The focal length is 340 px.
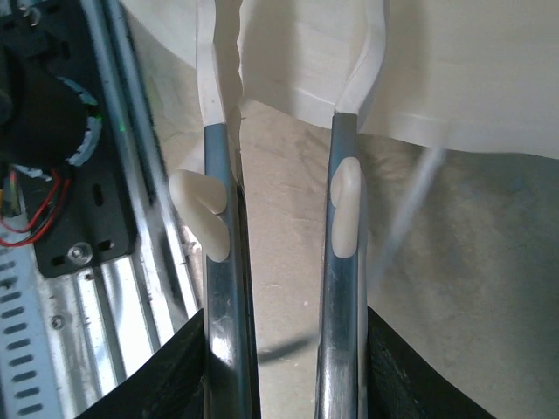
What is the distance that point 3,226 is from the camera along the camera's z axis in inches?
9.58

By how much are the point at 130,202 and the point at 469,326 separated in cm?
23.1

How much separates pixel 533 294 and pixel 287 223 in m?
0.152

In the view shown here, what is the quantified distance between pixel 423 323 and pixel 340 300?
15.8cm

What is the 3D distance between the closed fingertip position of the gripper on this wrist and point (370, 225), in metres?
0.134

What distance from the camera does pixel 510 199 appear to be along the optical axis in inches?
8.18

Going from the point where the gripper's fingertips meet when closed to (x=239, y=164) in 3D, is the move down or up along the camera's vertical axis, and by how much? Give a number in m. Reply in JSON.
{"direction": "up", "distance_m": 0.045}

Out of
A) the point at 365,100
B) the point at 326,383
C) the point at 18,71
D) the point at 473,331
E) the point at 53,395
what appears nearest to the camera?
the point at 326,383

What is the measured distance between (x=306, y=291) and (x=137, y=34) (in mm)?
220

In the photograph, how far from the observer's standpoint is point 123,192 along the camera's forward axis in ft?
0.766

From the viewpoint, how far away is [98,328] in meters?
0.230

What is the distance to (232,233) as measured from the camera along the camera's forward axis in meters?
0.084

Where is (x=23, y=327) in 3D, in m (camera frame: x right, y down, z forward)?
(-0.178, 0.084, 0.235)

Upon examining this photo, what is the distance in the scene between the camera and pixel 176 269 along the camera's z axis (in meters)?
0.231

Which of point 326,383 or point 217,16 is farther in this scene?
point 217,16

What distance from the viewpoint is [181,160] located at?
0.772ft

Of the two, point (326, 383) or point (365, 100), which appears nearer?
point (326, 383)

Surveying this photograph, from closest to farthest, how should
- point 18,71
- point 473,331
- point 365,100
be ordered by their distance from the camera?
point 365,100, point 18,71, point 473,331

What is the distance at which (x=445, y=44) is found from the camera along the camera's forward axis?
0.634 feet

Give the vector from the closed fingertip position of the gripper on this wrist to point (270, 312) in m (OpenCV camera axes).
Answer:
(-0.007, 0.034, 0.122)

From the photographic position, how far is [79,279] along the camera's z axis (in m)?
0.234

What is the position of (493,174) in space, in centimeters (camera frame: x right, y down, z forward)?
(13.2, -2.1, 21.0)

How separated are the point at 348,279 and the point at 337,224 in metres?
0.013

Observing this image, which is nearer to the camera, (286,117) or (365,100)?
(365,100)

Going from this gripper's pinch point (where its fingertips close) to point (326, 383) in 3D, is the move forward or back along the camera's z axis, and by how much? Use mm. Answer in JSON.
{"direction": "back", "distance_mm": 23}

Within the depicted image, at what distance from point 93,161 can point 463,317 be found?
26.0 cm

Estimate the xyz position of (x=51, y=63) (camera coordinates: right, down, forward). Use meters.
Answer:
(-0.166, -0.105, 0.247)
